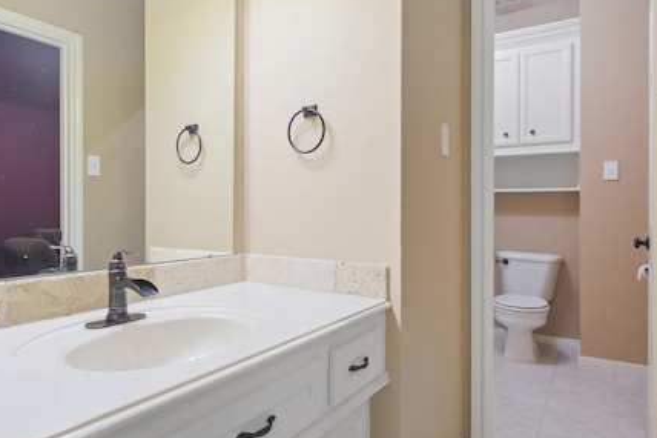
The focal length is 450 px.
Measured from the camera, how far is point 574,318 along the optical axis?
3384mm

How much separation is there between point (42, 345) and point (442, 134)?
4.47 feet

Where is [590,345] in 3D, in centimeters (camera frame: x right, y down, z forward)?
(163, 79, 300)

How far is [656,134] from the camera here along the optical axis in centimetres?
172

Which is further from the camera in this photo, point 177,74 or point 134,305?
point 177,74

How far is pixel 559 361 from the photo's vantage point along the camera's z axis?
10.3ft

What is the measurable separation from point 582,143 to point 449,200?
1805mm

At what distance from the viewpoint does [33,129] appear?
995 millimetres

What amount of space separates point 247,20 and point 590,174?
7.96 feet

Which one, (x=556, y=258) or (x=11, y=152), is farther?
(x=556, y=258)

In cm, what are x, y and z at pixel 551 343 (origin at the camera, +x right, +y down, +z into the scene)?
(161, 91, 345)

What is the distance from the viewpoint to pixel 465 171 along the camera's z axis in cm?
186

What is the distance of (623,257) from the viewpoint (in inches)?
115

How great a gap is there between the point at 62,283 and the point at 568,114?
3.25 m

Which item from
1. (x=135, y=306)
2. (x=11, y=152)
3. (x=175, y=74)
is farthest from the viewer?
(x=175, y=74)

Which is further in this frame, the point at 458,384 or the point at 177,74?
the point at 458,384

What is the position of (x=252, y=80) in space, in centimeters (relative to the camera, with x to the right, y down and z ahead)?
(-27, -48, 155)

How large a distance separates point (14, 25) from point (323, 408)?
3.64 feet

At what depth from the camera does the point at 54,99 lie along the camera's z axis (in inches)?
41.0

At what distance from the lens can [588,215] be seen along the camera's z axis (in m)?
3.00

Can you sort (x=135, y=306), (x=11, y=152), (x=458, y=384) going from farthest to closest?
(x=458, y=384) → (x=135, y=306) → (x=11, y=152)

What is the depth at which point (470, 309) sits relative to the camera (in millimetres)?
1870

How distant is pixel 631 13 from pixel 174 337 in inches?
127
